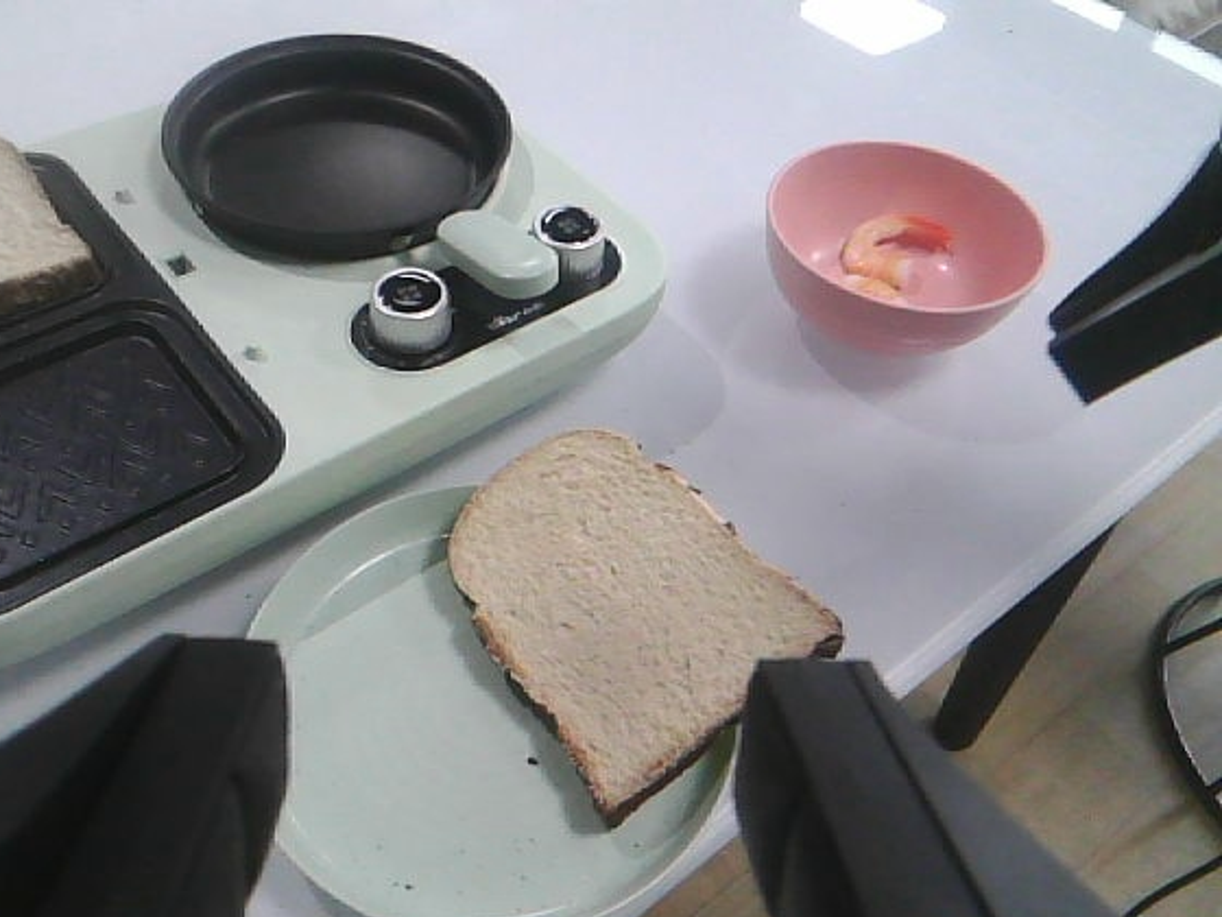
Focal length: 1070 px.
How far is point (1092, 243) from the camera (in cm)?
60.5
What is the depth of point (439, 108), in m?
0.563
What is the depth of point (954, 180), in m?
0.556
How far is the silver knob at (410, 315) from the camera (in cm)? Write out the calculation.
Real span ~ 3.6 cm
Opposite edges: (410, 269), (410, 352)
Span in the image = 352 - 269 = 83 px
Distance = focal length * real span / span in the image = 1070 * 3.6 / 83 = 46.4 cm
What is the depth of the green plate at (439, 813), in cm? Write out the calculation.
Real span ~ 17.3 cm
Opposite edges: (279, 581), (623, 900)
Span in the image = sqrt((623 - 279)**2 + (900 - 581)**2) = 469 px
Distance = focal length * real span / span in the image = 1070 * 17.3 / 469 = 39.5 cm
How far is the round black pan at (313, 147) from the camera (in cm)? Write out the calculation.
Real span ~ 16.3 cm
Opposite edges: (162, 147), (509, 147)
Span in the image = 509 - 162 = 347 px
Distance = focal length * real span / span in the image = 1070 * 16.3 / 347 = 50.3 cm
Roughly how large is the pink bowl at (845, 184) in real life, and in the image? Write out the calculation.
Real span ~ 13.2 cm
Opposite edges: (769, 247), (1046, 247)
Span in the image = 1046 - 769 = 277 px
